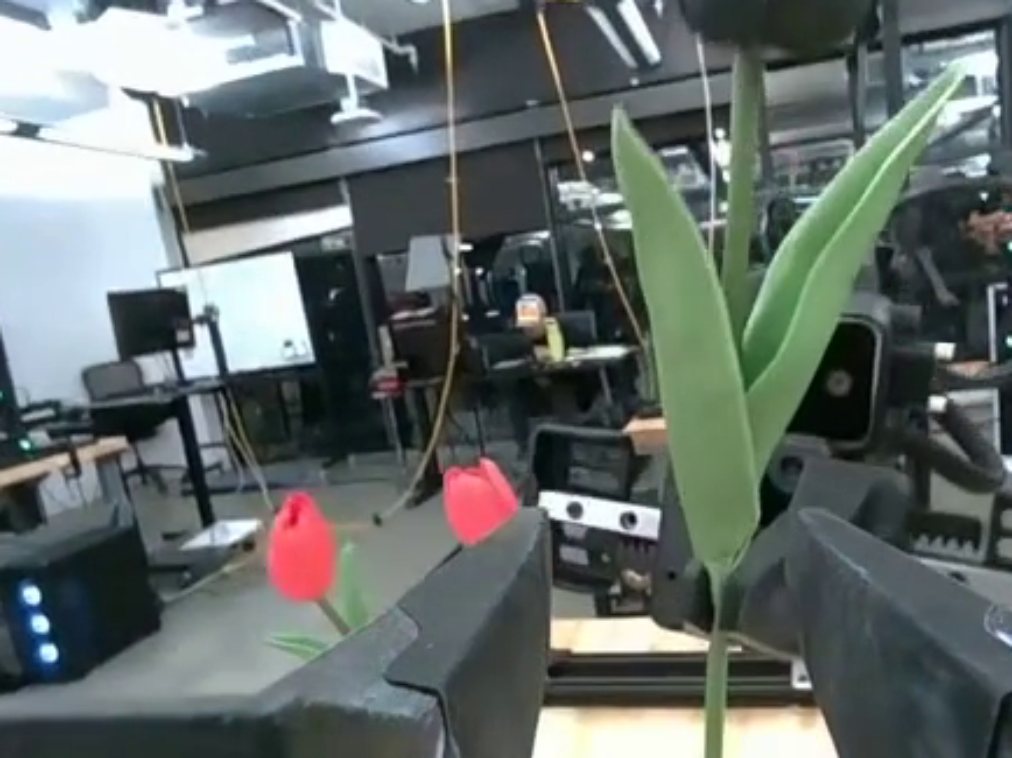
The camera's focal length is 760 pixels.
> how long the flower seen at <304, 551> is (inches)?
2.0
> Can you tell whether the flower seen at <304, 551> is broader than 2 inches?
no
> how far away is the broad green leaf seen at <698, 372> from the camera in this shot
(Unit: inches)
5.3
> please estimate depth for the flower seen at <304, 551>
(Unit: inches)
13.7
